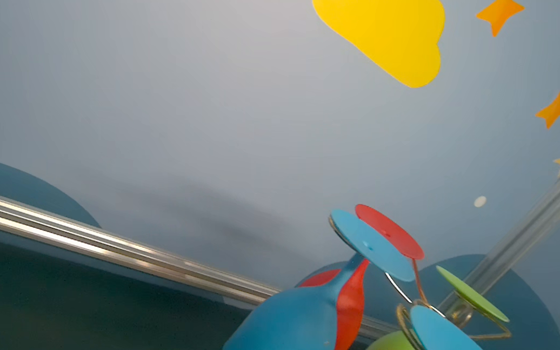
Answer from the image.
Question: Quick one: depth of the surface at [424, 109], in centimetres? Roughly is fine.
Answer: 65 cm

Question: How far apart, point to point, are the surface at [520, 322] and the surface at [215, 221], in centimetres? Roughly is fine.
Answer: 68 cm

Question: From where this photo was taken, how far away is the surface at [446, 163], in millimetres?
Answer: 729 mm

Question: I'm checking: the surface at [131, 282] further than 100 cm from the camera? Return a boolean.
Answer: false

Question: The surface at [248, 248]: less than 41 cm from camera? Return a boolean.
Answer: false

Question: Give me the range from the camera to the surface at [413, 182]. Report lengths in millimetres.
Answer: 723 mm

